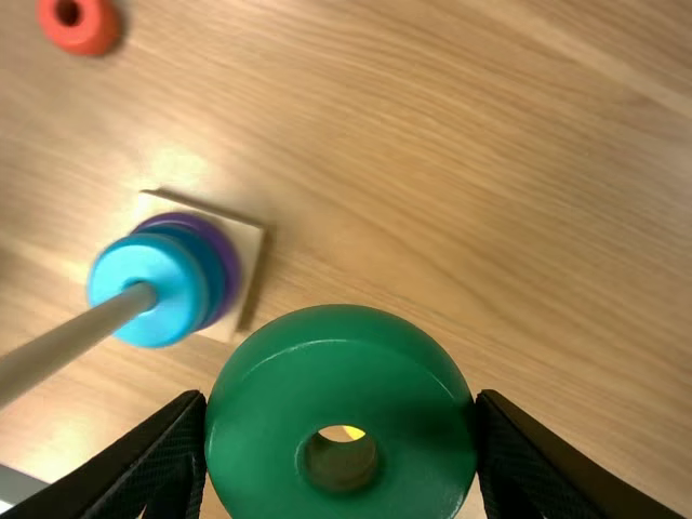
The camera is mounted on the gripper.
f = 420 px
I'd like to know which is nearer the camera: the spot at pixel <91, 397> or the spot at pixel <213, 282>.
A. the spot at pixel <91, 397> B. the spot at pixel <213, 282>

B. the spot at pixel <213, 282>

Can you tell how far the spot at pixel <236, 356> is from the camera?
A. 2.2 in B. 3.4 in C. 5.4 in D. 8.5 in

B. 3.4 in

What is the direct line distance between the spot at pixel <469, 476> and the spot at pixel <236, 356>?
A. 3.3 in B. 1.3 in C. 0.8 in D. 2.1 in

D. 2.1 in

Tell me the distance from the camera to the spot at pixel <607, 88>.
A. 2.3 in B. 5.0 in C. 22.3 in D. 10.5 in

D. 10.5 in

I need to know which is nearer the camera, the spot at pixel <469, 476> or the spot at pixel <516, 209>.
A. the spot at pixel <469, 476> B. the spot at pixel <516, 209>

A. the spot at pixel <469, 476>

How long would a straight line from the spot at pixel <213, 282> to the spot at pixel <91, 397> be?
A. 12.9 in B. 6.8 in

B. 6.8 in

